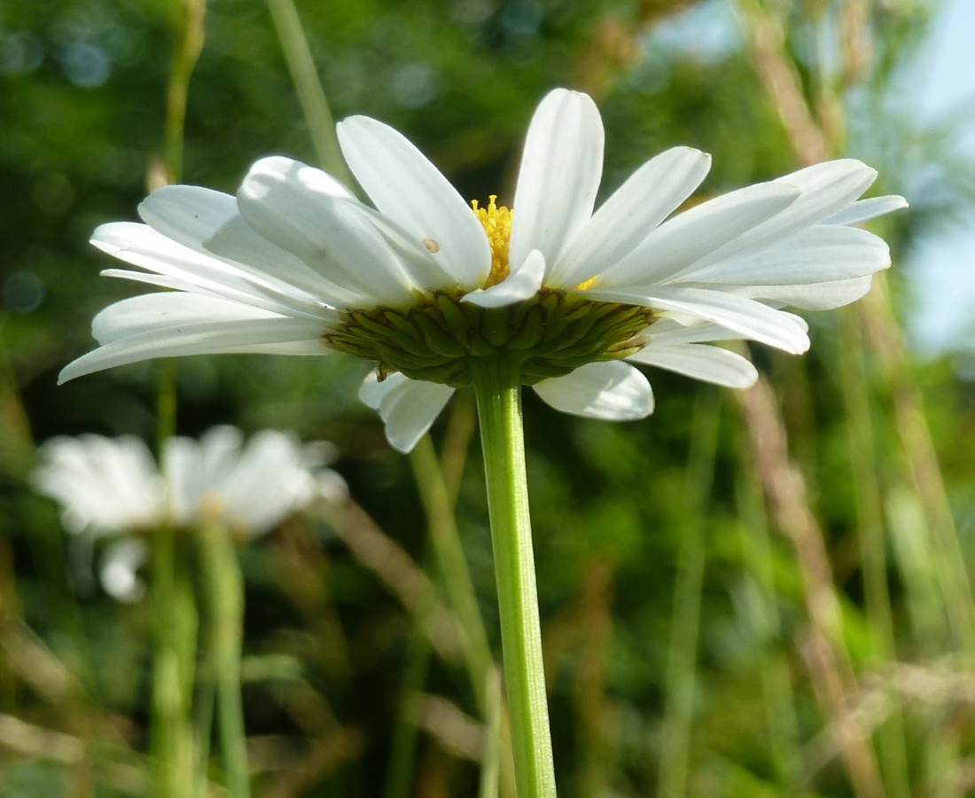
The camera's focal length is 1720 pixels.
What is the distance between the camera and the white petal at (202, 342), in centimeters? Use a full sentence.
The estimated depth of the white petal at (202, 342) from the camera is 10.0 centimeters.
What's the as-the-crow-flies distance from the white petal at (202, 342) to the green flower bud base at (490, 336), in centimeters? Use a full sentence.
As the crow flies, the white petal at (202, 342) to the green flower bud base at (490, 336) is 1.7 centimeters.
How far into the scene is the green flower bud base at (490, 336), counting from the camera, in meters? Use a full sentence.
The green flower bud base at (490, 336) is at a depth of 0.100 meters.
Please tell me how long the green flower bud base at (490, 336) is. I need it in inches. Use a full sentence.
The longest visible dimension of the green flower bud base at (490, 336) is 0.8 inches.
